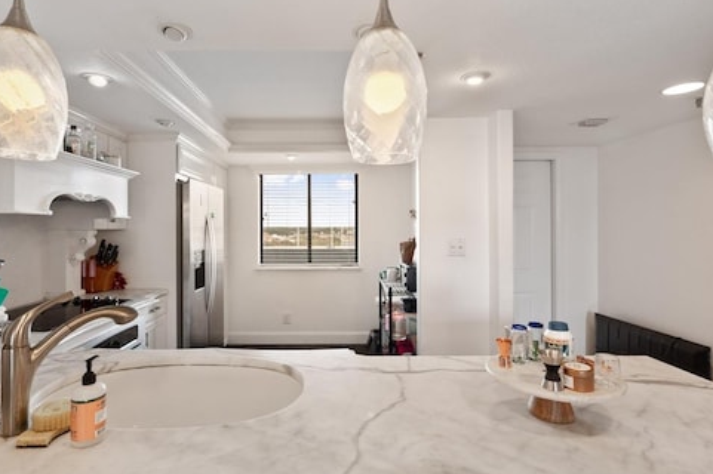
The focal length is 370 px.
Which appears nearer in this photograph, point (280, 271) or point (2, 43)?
point (2, 43)

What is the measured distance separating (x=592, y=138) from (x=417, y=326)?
2.20m

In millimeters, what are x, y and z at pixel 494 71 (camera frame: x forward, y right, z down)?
(1954, 688, -845)

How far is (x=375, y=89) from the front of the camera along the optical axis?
0.85 m

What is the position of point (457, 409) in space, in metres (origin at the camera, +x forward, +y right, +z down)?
(0.98, 0.24, 0.43)

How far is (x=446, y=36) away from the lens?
1.56 meters

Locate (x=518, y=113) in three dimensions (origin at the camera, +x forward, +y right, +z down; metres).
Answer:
(2.68, 1.10, -0.86)

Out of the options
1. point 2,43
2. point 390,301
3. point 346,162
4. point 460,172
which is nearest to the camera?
point 2,43

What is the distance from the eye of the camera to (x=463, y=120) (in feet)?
9.18

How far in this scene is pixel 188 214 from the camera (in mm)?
2991

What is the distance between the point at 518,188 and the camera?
3690 millimetres

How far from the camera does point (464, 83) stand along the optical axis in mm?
2108

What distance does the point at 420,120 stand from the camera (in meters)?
0.91

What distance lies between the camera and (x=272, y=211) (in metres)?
4.53

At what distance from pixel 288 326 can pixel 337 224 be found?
53.8 inches

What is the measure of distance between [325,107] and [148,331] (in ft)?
7.38

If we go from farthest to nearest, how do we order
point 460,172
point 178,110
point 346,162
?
point 346,162, point 460,172, point 178,110

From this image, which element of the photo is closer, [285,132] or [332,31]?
[332,31]

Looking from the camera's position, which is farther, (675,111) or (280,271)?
(280,271)

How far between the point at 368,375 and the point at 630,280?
316 cm

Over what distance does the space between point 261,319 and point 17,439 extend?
12.4 ft

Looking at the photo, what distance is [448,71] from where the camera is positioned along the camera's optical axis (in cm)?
194

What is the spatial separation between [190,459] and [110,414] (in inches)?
26.5
